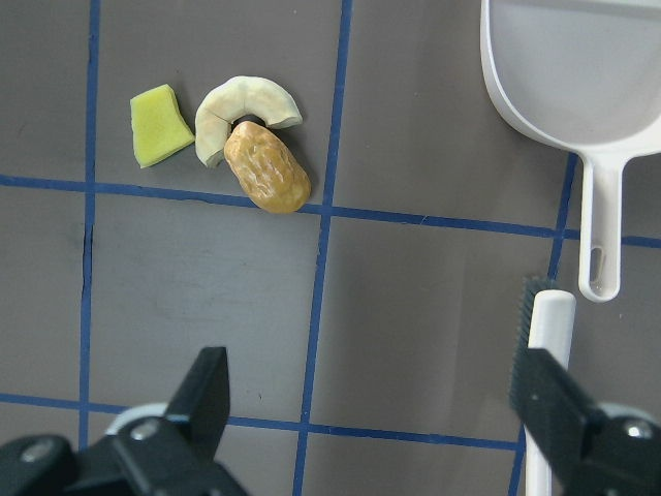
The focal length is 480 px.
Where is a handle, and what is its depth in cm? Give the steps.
Pixel: (602, 171)
Edge pixels: (599, 302), (604, 156)
Span in pixels = √((604 - 599)² + (302 - 156)²) = 146 px
True span ≈ 12.6 cm
Depth = focal length × true span / span in pixels = 480 × 12.6 / 146 = 41.4 cm
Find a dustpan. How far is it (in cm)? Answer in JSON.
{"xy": [572, 66], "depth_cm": 46.6}
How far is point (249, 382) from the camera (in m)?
0.499
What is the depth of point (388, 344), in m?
0.496
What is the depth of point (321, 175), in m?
0.474
